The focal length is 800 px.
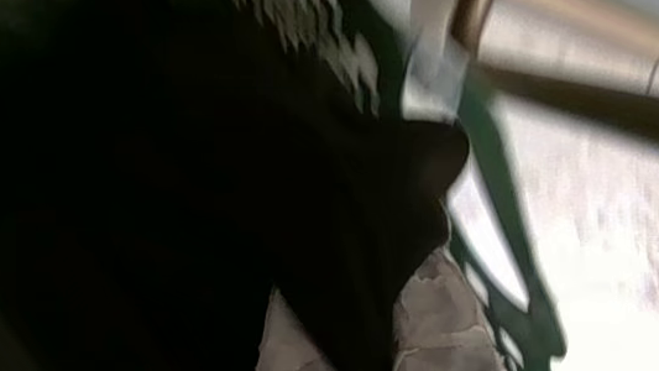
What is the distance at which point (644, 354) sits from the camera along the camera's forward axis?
71.3 cm

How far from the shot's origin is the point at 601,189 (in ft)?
2.194

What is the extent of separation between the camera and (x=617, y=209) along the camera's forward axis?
2.216 ft

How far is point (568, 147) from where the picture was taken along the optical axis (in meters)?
0.660

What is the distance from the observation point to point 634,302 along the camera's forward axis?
2.295 feet

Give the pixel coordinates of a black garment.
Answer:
[121,330]
